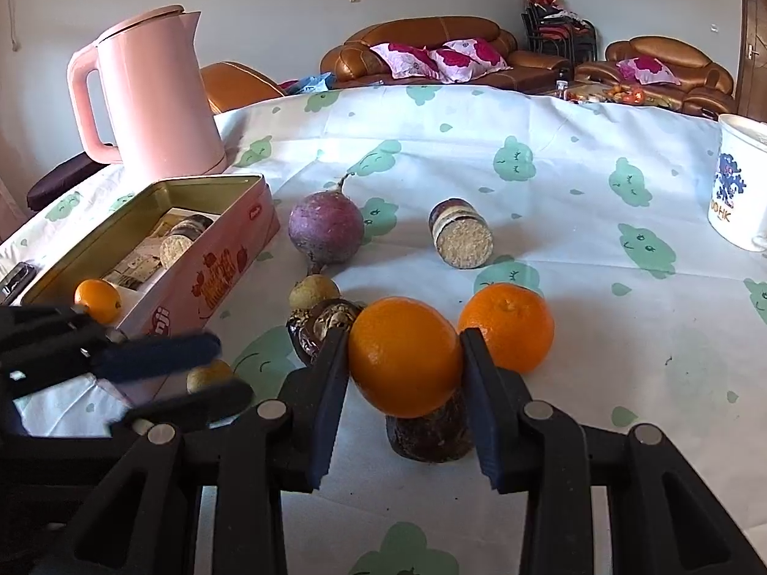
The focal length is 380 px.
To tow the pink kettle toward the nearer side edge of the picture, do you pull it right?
no
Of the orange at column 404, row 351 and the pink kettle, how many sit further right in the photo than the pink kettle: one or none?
one
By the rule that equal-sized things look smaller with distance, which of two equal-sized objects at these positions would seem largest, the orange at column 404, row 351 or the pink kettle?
the orange
